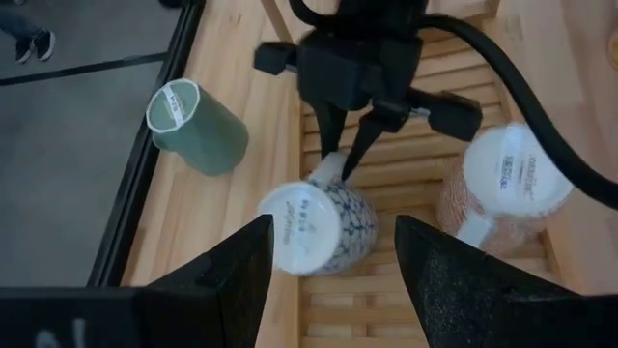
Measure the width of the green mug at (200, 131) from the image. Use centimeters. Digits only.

7.7

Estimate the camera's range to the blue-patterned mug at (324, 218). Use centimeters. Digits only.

23.5

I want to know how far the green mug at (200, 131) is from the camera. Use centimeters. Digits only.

34.9

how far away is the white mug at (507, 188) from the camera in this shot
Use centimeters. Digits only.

21.0

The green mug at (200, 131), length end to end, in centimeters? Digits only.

12.4

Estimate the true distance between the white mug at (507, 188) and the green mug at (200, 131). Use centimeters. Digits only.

29.8

